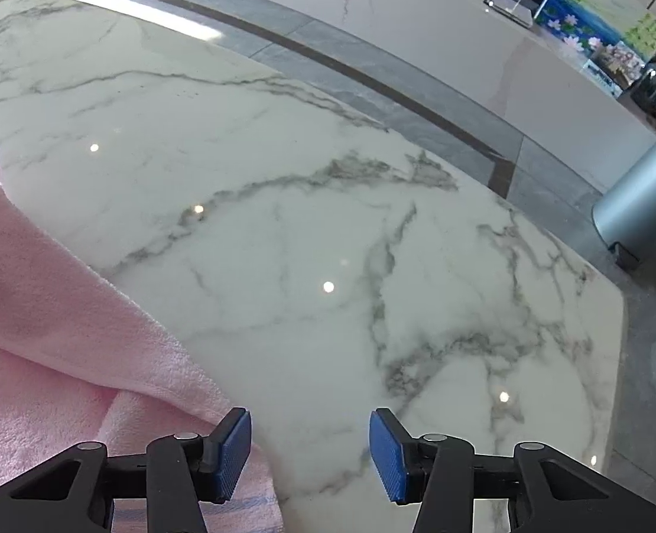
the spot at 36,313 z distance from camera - 21.2 centimetres
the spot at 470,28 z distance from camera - 111.6 centimetres
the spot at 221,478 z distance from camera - 8.8 centimetres
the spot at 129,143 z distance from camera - 34.5 centimetres
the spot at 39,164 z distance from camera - 31.2 centimetres
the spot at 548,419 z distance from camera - 31.1 centimetres
